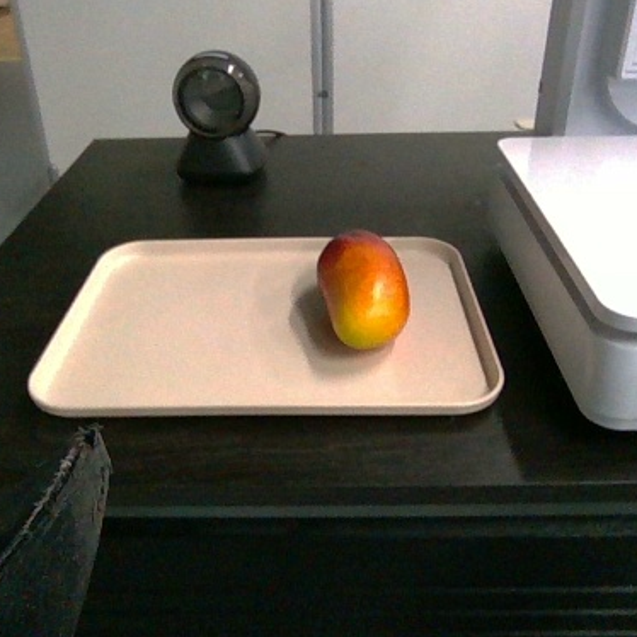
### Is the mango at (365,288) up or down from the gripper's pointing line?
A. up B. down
B

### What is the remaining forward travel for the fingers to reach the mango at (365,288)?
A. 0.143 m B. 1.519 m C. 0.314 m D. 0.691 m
C

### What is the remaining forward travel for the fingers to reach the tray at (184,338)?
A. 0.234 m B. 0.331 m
B

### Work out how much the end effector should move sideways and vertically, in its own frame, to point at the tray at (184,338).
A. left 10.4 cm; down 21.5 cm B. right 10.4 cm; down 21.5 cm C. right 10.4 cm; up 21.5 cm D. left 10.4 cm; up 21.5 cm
A

